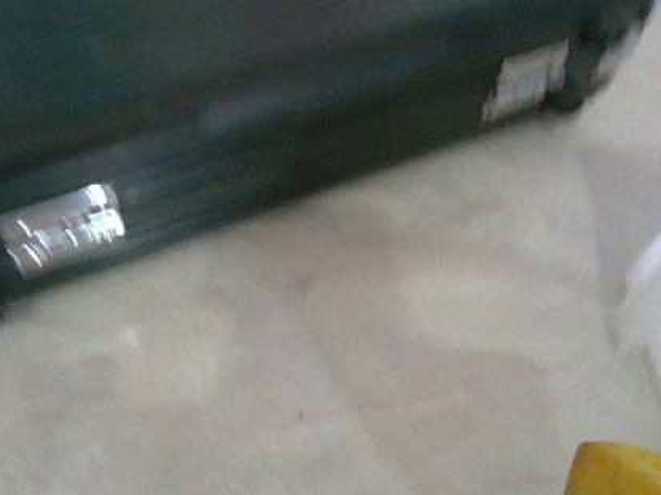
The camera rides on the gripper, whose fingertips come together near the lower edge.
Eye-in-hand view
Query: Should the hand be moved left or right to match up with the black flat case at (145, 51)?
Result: left
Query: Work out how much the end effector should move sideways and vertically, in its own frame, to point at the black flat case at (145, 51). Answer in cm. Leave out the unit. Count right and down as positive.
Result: -2.9, -4.4
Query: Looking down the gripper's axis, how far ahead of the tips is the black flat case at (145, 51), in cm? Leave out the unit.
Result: 11.3
